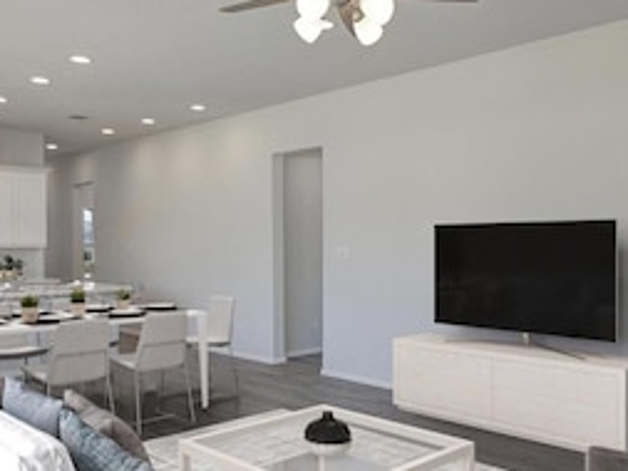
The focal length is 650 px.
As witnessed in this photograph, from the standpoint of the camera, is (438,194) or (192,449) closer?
(192,449)

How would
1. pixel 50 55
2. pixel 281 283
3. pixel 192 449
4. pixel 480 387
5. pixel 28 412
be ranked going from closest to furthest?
pixel 28 412
pixel 192 449
pixel 480 387
pixel 50 55
pixel 281 283

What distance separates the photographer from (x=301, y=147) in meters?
6.72

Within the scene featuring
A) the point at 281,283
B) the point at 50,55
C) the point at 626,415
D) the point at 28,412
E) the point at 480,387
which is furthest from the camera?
the point at 281,283

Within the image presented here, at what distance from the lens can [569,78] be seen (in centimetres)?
447

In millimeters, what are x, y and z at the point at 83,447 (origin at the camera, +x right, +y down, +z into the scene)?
(-579, 544, 1725)

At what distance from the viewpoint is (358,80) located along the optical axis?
5949mm

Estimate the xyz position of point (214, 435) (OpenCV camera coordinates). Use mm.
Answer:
(-456, 957, 3160)

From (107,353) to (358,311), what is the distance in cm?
233

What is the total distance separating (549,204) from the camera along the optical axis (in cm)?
459

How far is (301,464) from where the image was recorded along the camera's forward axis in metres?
3.33

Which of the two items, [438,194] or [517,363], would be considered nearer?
[517,363]

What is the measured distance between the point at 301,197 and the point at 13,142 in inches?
162

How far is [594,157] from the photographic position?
4.33 meters

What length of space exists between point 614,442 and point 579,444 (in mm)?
276

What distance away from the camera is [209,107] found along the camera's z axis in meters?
7.22

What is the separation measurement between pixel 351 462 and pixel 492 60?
10.6 feet

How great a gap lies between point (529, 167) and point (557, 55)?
812 mm

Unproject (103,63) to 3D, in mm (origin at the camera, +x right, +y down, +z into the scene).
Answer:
(-1665, -1387, 5492)

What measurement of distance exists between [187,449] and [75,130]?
6.74 metres

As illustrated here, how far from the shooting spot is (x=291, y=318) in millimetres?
7395

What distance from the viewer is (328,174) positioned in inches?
251
